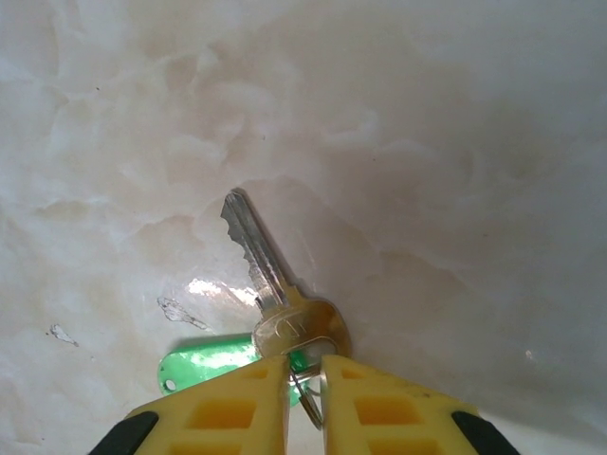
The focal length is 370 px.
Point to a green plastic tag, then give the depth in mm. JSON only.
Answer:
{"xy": [204, 368], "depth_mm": 112}

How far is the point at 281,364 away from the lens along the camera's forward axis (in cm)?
8.3

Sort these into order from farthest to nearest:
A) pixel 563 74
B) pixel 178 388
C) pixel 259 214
1. pixel 178 388
2. pixel 259 214
3. pixel 563 74

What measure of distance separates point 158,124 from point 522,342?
0.104 metres

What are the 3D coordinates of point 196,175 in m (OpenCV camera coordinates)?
(-0.028, -0.015, 0.098)

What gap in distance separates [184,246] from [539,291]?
89 millimetres

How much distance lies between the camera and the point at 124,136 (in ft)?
0.333

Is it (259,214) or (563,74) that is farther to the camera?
(259,214)

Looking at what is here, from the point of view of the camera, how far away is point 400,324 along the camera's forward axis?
0.092 meters

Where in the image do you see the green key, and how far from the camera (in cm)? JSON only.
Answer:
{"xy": [266, 275], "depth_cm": 9.9}

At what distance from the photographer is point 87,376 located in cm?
13.3

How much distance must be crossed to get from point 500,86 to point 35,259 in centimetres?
14.5

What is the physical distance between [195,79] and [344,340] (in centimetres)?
7.6

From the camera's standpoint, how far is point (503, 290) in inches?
3.25

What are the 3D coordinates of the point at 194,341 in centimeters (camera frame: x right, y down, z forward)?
(-3.3, 3.4, 11.3)

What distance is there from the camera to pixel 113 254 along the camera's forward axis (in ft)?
0.374

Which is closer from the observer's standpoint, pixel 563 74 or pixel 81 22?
pixel 563 74

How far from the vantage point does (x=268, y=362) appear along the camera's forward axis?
0.084m

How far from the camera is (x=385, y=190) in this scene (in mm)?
85
